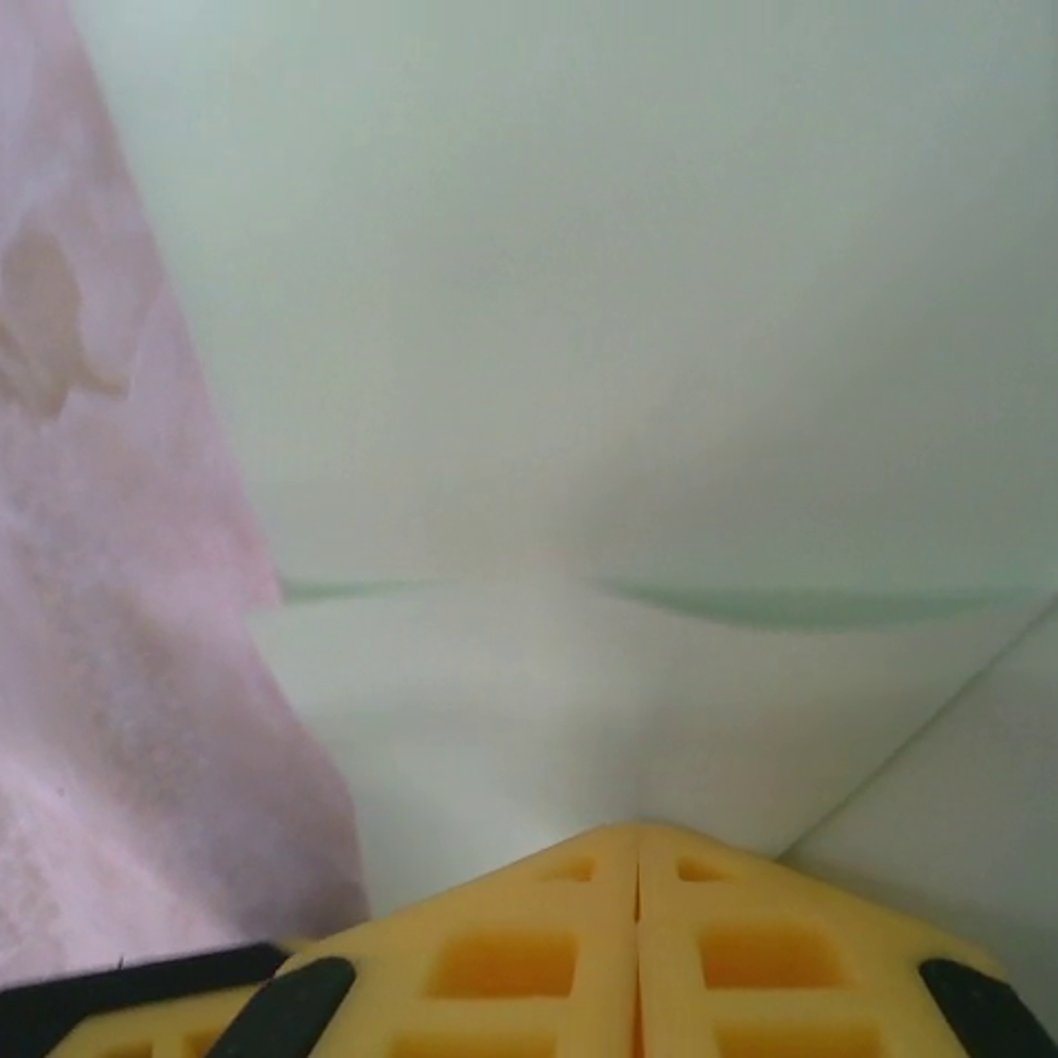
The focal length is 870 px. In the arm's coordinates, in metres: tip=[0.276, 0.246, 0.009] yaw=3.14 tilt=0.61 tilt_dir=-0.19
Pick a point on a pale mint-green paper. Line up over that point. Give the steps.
Pale mint-green paper: pixel (640, 342)
Spot straight below the gripper: (655, 854)
Offset right in the image ≈ 0.000 m
Offset up in the image ≈ 0.056 m
Image right, in the arm's axes = (cos(yaw), sin(yaw)) = (cos(3.14), sin(3.14)) = (-1.000, 0.002)
Image up, in the arm's axes = (-sin(yaw), cos(yaw)) = (-0.002, -1.000)
Move = offset right · image right + offset up · image up = 0.000 · (-1.000, 0.002) + 0.056 · (-0.002, -1.000) = (0.000, -0.056) m
Goal = tip + move = (0.276, 0.246) + (0.000, -0.056) = (0.276, 0.190) m
Length of the move = √(0.000² + (-0.056)²) = 0.056 m
Lined up already (within 0.02 m)? 0.056 ≥ 0.02, so no
